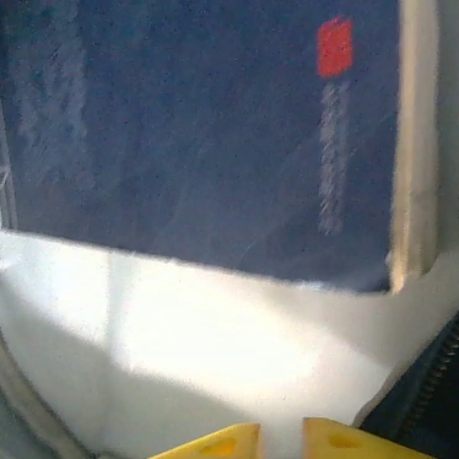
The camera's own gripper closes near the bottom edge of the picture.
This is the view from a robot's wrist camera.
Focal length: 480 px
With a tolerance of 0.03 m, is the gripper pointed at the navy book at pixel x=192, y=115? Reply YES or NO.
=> NO.
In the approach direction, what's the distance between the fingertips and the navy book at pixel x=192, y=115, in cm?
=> 2.7
